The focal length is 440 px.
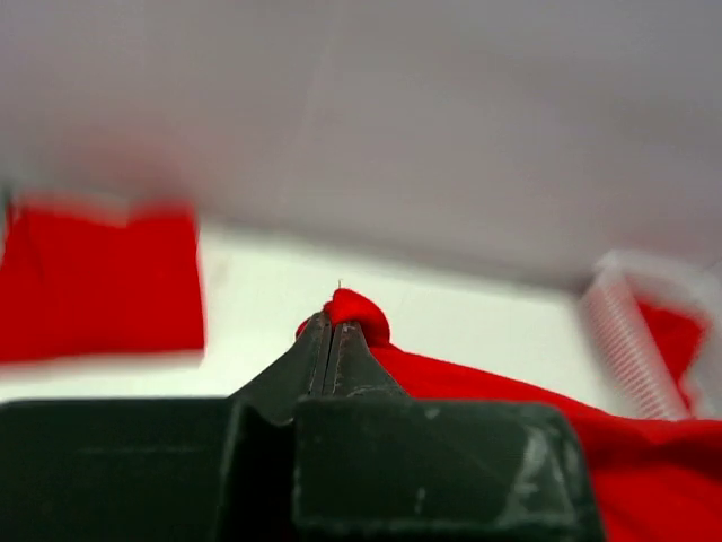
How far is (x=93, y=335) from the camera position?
50.7 cm

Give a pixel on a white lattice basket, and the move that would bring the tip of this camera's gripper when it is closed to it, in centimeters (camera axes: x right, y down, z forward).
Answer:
(628,340), offset (44.5, 8.7, 54.8)

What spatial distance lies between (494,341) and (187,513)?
76.0cm

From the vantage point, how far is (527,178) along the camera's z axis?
634mm

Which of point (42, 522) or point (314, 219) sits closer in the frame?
point (42, 522)

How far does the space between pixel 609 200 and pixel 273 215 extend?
516 millimetres

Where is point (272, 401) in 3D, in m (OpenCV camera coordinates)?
(-0.014, 0.022, 0.077)

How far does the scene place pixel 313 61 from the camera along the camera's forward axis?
48.0 centimetres

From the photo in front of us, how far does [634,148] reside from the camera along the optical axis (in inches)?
23.65

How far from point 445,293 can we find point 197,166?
0.448 meters

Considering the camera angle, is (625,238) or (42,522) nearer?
(42,522)

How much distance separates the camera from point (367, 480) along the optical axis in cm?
3.1

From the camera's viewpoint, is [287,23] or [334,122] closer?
[287,23]

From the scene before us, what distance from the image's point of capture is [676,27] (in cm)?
47.8

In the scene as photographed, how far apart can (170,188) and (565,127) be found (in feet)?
1.744

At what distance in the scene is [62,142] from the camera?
538 mm

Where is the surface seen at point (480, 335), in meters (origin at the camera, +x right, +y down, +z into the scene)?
(0.213, 0.101, 0.740)

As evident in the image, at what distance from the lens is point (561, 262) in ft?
2.621

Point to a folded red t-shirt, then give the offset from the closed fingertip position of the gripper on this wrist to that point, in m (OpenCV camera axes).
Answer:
(103,277), offset (-0.309, -0.014, 0.406)
